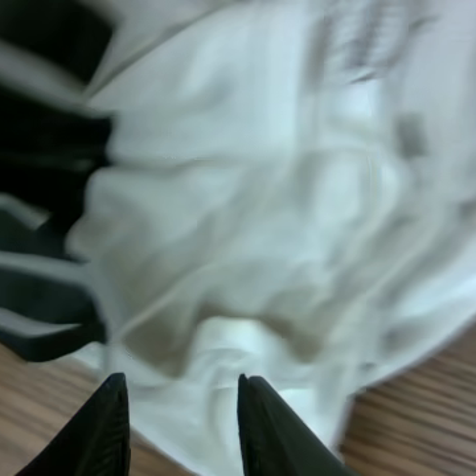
What distance along the pointing axis separates the jaws from the white cloth at [362, 143]? Round it.

To be level with the white cloth at [362, 143], the gripper must still advance 8 cm.

Relative to the gripper's current aim, how far over and up or down is the white cloth at [362, 143]? Round it.

The end effector points straight at the white cloth at [362, 143] after shifting 6 cm right and 4 cm up.

